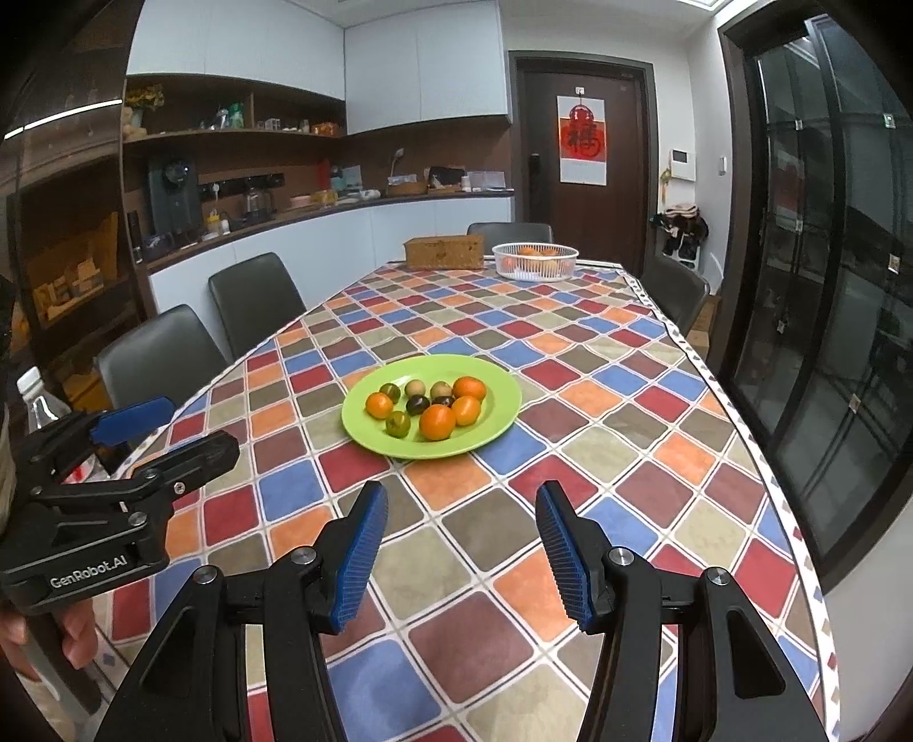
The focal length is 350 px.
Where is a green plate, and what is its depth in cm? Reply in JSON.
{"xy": [502, 400], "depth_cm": 42.6}
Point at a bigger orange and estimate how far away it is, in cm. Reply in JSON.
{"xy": [439, 421], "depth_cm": 36.7}
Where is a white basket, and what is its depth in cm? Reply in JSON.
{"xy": [553, 261], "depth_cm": 88.9}
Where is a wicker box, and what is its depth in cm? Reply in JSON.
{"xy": [461, 251], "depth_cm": 105.7}
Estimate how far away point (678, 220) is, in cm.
165.6
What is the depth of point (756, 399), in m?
1.38
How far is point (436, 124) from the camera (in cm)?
171.2
